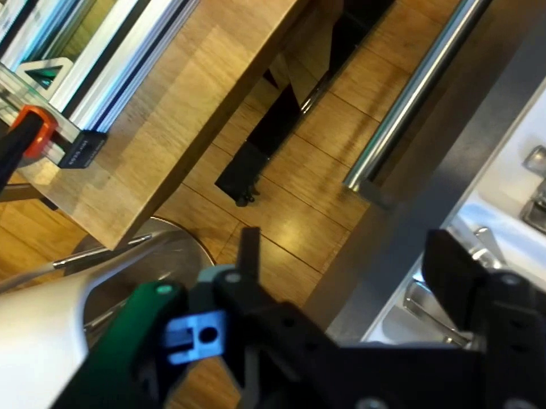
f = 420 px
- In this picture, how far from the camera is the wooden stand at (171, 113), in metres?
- Roughly 0.380 metres
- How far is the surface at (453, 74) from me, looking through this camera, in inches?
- Roughly 9.9 inches
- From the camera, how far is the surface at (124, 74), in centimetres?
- Roughly 34.6 centimetres
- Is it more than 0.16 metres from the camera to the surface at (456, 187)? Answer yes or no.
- Yes
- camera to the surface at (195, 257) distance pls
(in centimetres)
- Roughly 117.8 centimetres
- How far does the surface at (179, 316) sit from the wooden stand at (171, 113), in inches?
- Roughly 11.8 inches
